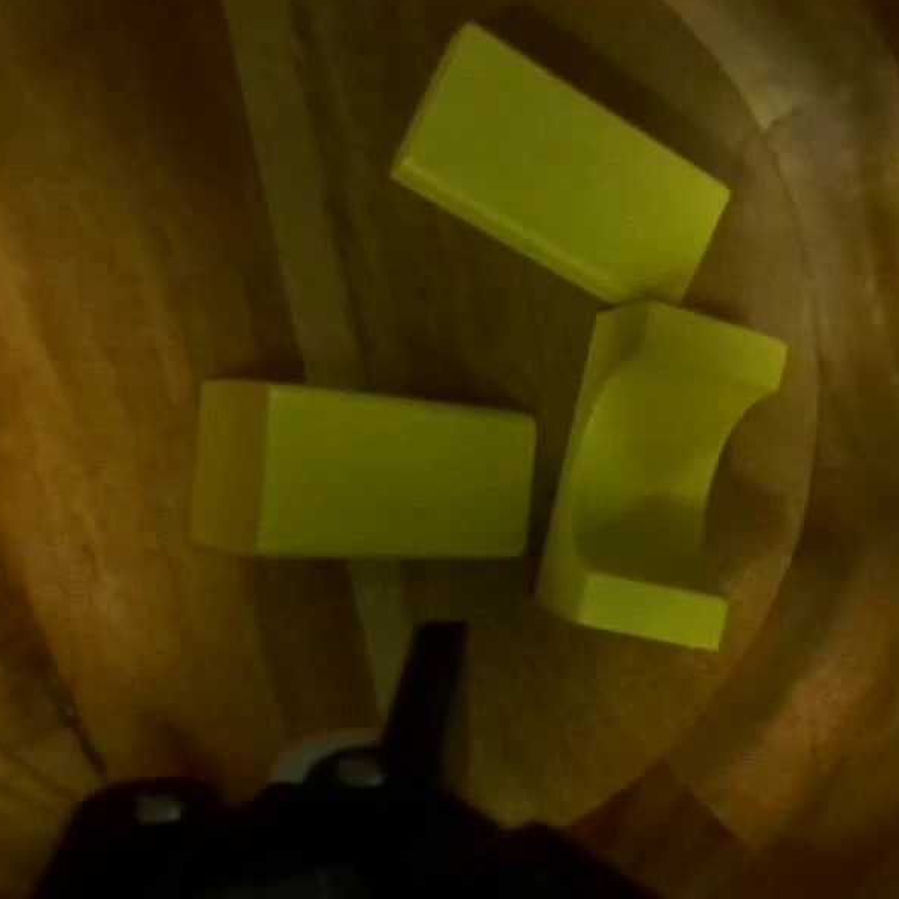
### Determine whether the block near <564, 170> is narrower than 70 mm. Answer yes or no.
Yes.

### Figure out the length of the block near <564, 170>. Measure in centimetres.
6.0 cm.

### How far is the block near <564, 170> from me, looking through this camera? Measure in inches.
8.2 in.

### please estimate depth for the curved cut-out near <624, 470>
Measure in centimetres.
22.2 cm.

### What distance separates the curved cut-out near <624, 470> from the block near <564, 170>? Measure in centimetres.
5.8 cm.

